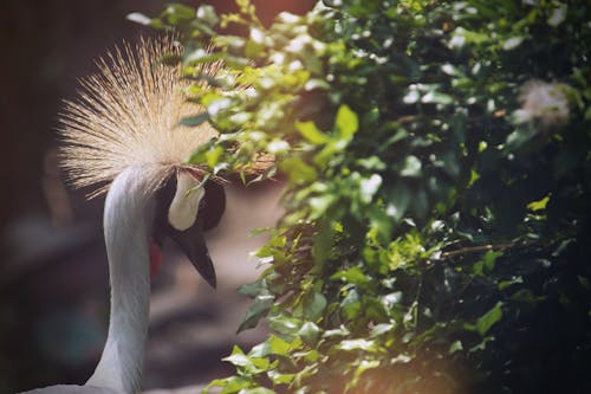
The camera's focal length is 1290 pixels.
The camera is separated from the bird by 38.8 inches.
